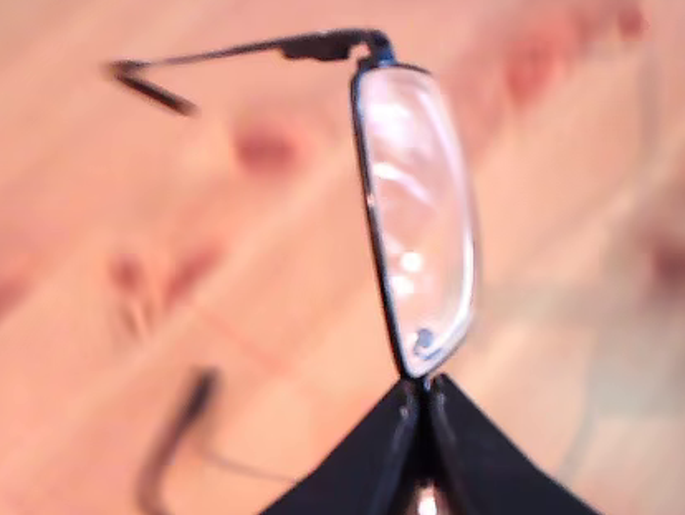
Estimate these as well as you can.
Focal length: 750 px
Q: In this picture, how far from the camera is the spot at pixel 205,428?
A: 246 mm
Q: In this picture, how far from the camera is the spot at pixel 100,433?
A: 252 mm
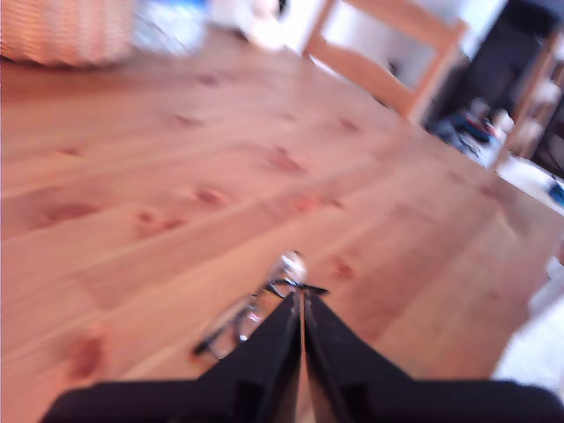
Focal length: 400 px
Q: In this picture, how far from the camera is the spot at pixel 544,16?
A: 2771 mm
Q: In this picture, how far from the camera is the spot at pixel 476,112?
A: 2139 mm
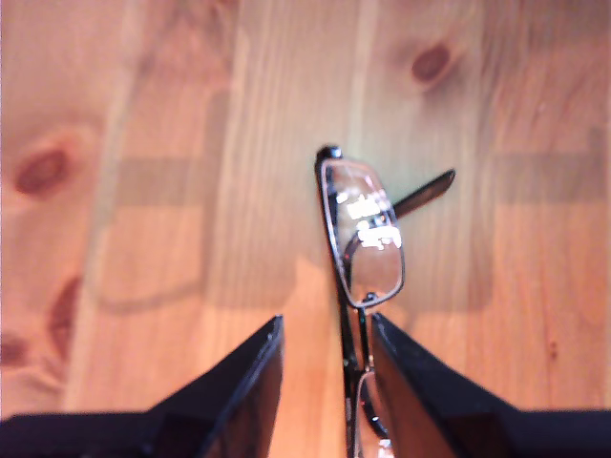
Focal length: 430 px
Q: In this picture, how far from the camera is the spot at pixel 162,336?
A: 157 mm
Q: In this picture, how far from the camera is the spot at pixel 393,350?
A: 105 mm
